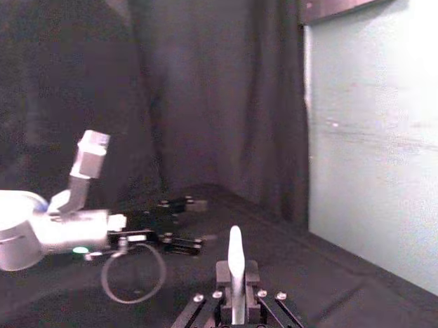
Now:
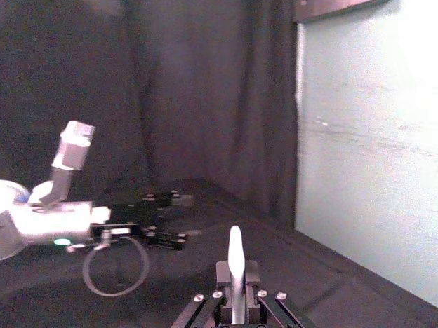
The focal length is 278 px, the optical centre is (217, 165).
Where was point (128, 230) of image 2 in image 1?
[144, 237]
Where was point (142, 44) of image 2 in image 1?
[150, 53]
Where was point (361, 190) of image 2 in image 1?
[375, 191]
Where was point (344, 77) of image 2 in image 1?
[353, 77]
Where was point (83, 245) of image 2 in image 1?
[101, 253]
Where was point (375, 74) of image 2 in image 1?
[385, 72]
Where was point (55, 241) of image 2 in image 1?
[74, 249]
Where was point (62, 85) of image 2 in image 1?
[74, 97]
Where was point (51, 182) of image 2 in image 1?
[69, 191]
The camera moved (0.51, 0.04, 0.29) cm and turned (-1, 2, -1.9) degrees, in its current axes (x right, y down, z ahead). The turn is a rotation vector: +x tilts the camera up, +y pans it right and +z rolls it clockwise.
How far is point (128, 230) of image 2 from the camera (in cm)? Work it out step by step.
Same point in image 1: (144, 237)
Lens distortion: small
With the camera's turn undone = (144, 237) rotated by (1, -2, 1.9) degrees = (132, 230)
Parallax in x = 132 - 128 = 4 px, too small to triangulate
Depth ~ 39.3 cm
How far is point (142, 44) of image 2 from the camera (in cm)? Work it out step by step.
Same point in image 1: (150, 53)
Lens distortion: small
With the camera's turn undone = (150, 53) rotated by (1, -2, 1.9) degrees = (143, 44)
Parallax in x = 143 - 142 = 1 px, too small to triangulate
Depth ~ 74.5 cm
